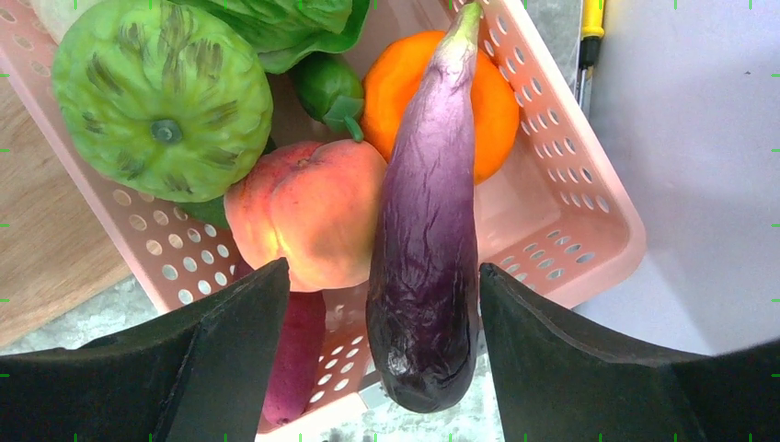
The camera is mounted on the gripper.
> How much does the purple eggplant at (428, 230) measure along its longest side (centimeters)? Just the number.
13.2
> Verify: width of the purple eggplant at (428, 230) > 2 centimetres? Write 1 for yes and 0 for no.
1
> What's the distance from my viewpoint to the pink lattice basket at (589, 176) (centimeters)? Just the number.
17.4
